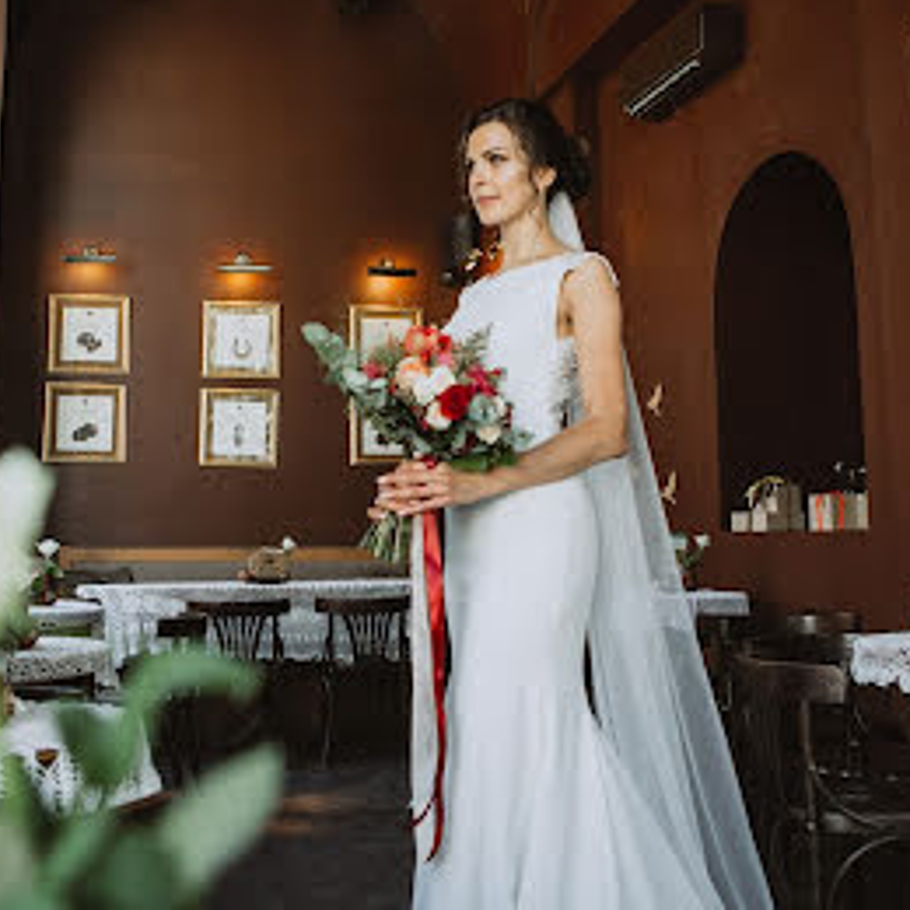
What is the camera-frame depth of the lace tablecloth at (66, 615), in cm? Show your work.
Edge pixels: (28, 616), (103, 618)
Actual size across the line of sight ≈ 32.9 cm
Apparent size = sqrt((103 - 28)^2 + (618 - 616)^2) = 75 px
Focal length ≈ 1250 px
Distance from the camera = focal length * actual size / apparent size = 1250 * 32.9 / 75 = 548.3 cm
